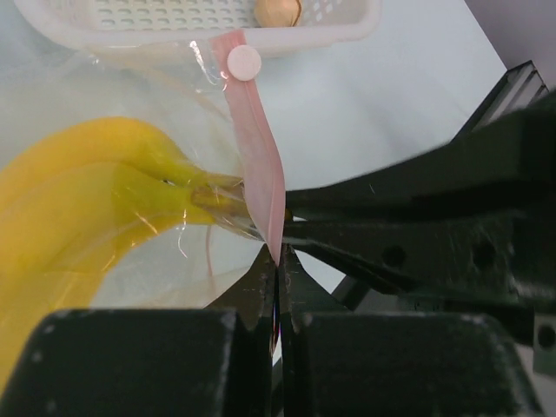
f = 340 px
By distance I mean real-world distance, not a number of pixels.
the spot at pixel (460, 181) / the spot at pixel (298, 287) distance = 75 mm.
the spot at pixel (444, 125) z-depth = 458 mm.
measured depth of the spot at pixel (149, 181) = 232 mm.
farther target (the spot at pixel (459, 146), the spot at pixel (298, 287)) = The spot at pixel (459, 146).
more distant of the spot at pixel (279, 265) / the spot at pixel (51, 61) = The spot at pixel (51, 61).
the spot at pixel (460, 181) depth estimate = 125 mm.
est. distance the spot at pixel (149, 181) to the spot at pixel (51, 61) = 122 mm.
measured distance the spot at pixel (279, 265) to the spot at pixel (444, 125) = 428 mm.
